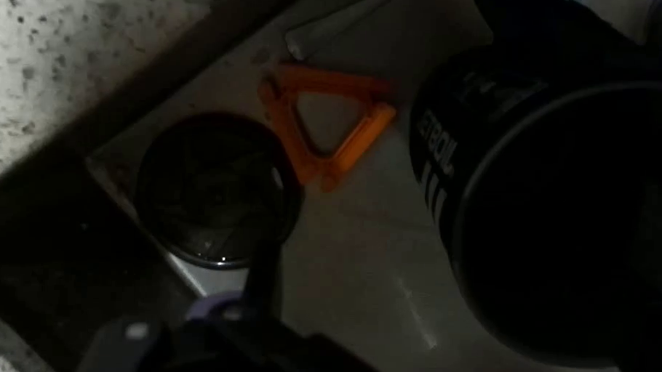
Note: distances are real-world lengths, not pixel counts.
dist the spot at pixel (84, 9) to the spot at pixel (70, 303)? Spell it out.
Answer:
Seventeen centimetres
In terms of depth, which comes first from the camera: the spot at pixel (41, 131) or the dark disc @ (210, 187)?
Answer:
The spot at pixel (41, 131)
Estimate how far from the lens the spot at pixel (190, 1) is. Spell it out.
Answer:
Eighteen centimetres
